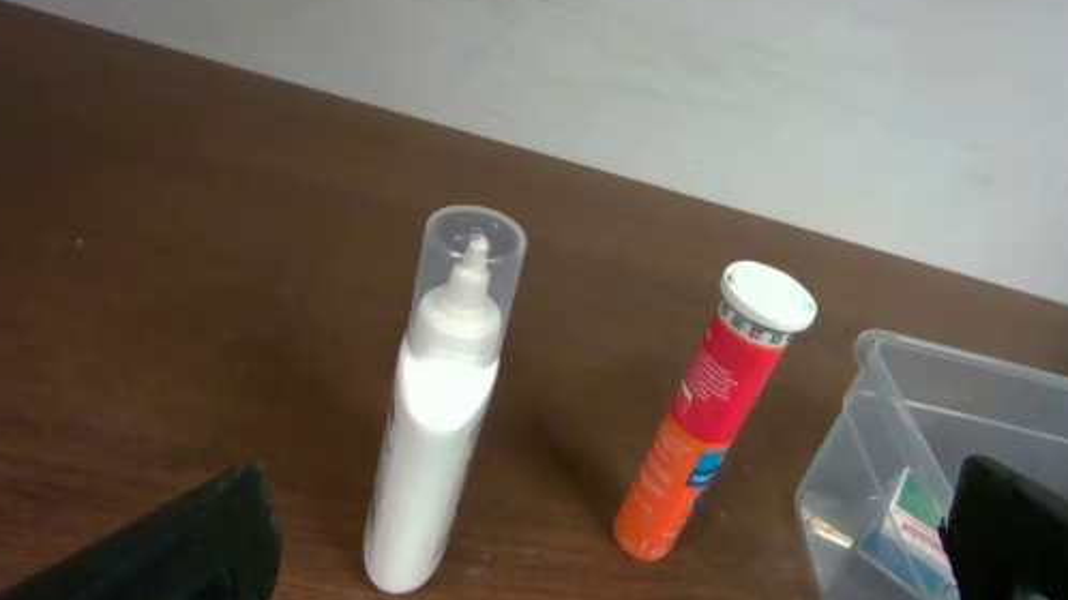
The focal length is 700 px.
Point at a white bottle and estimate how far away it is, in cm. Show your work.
Position in the image: (477, 241)
Endpoints: (395, 391), (483, 410)
Apparent span = √((483 - 395)² + (410 - 391)²) = 90 px
Physical span ≈ 2.6 cm
Distance = focal length · physical span / apparent span = 700 · 2.6 / 90 = 20.2 cm
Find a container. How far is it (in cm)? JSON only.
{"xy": [944, 403], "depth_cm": 32.7}
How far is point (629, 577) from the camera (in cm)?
28.6
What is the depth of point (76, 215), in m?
0.361
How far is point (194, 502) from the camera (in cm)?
8.0
